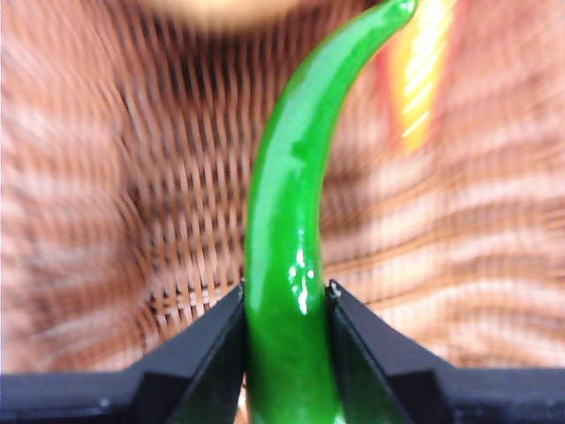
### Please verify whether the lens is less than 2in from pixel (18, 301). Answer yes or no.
No.

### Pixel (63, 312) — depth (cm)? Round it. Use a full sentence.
Pixel (63, 312) is at a depth of 13cm.

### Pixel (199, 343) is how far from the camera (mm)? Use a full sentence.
Seen from the camera, pixel (199, 343) lies at a depth of 78mm.

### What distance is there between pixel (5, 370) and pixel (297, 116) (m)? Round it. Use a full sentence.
As the crow flies, pixel (5, 370) to pixel (297, 116) is 0.11m.

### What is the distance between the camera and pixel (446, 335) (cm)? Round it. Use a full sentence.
From the lens, pixel (446, 335) is about 19cm away.

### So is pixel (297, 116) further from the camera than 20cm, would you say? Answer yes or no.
No.

